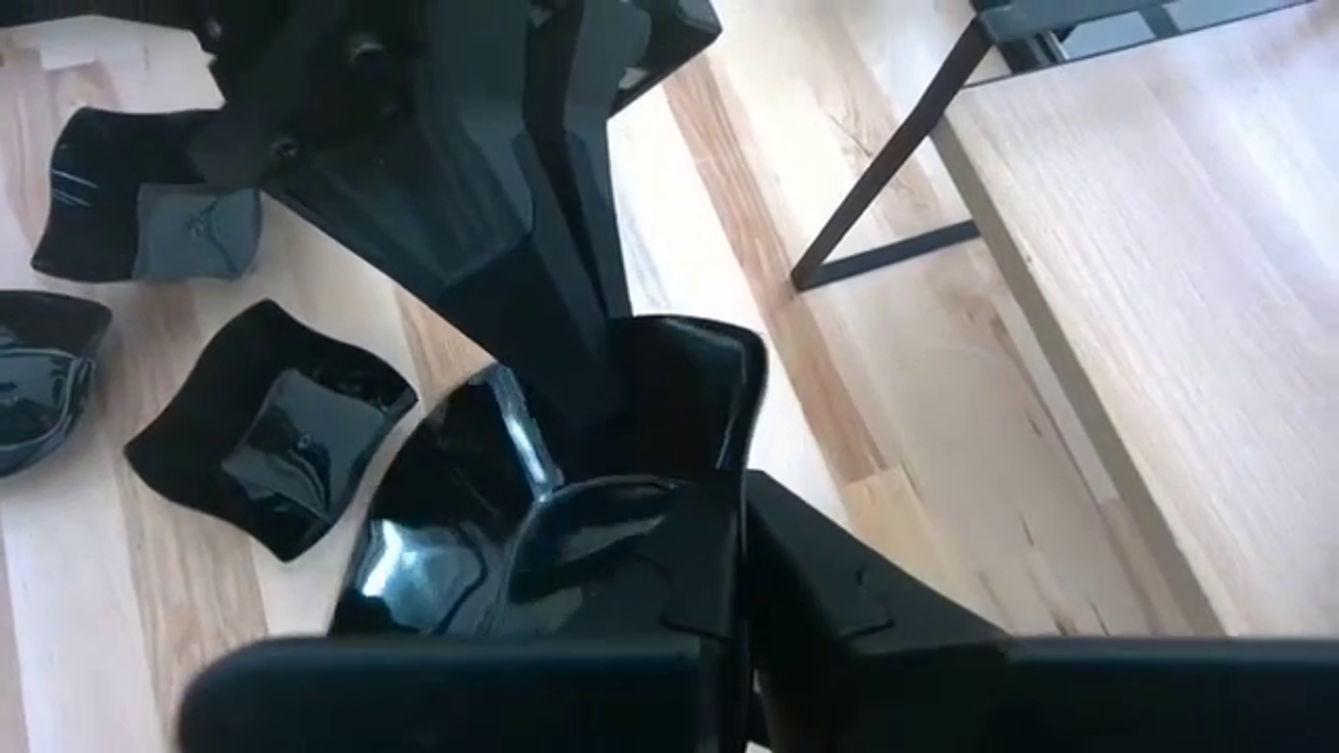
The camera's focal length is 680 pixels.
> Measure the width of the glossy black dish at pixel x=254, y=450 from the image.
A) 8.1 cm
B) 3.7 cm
A
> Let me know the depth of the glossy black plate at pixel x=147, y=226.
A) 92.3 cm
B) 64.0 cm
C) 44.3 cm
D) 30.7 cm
D
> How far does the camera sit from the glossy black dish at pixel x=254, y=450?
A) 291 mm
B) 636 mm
A
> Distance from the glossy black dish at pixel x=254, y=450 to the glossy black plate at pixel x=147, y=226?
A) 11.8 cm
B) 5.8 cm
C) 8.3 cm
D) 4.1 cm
A
